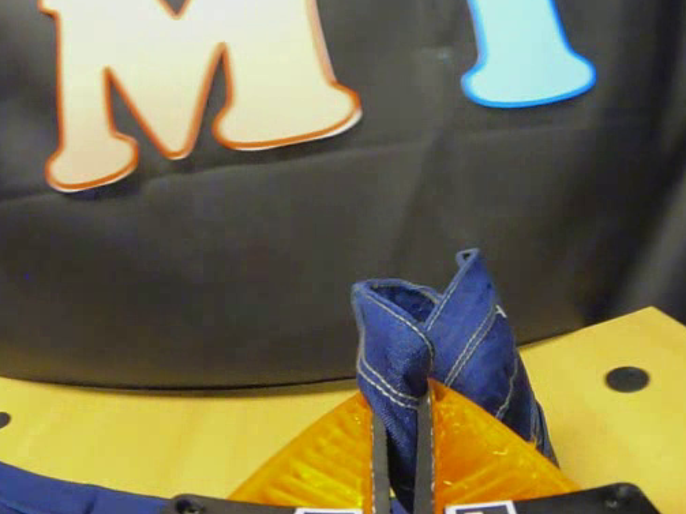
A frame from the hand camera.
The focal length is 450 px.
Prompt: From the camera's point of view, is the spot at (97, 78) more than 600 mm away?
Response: no

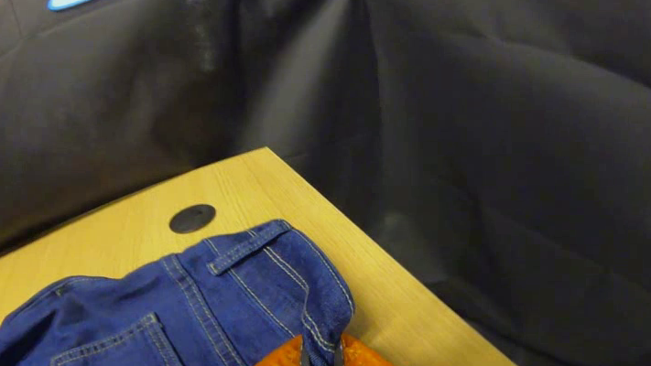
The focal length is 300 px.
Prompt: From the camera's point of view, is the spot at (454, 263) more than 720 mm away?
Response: no

